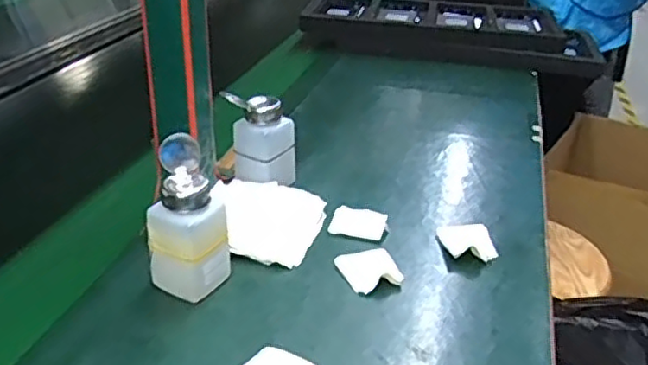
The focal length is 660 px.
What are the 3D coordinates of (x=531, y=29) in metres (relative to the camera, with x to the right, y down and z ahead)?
(0.374, -0.275, 1.171)

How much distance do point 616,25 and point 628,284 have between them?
1.924ft

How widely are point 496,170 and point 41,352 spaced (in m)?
0.526

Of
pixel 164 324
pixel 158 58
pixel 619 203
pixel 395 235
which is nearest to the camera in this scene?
pixel 164 324

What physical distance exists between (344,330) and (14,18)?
7.305 ft

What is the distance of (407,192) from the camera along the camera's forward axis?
734mm

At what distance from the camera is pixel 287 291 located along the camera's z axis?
58.0 centimetres

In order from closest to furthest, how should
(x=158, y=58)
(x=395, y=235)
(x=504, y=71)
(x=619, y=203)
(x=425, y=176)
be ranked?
(x=158, y=58) → (x=395, y=235) → (x=425, y=176) → (x=504, y=71) → (x=619, y=203)

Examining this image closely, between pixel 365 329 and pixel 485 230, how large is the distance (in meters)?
0.184

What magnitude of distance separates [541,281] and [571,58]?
623 mm

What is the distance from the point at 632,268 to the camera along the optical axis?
4.231 feet

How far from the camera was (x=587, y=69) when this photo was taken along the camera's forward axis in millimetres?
1102

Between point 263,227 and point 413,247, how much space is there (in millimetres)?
147

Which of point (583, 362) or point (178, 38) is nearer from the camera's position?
point (178, 38)

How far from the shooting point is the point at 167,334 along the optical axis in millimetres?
524

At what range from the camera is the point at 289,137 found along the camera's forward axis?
699 millimetres

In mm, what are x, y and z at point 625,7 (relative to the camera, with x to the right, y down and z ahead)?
(671, -390, 1444)

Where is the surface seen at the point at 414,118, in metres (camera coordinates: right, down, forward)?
(0.128, -0.091, 0.927)

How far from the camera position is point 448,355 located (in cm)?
51.2

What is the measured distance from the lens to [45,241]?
2.022 ft

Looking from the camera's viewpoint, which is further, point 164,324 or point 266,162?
point 266,162

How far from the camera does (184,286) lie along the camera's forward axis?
55.1 centimetres

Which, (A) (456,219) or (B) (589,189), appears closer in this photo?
(A) (456,219)
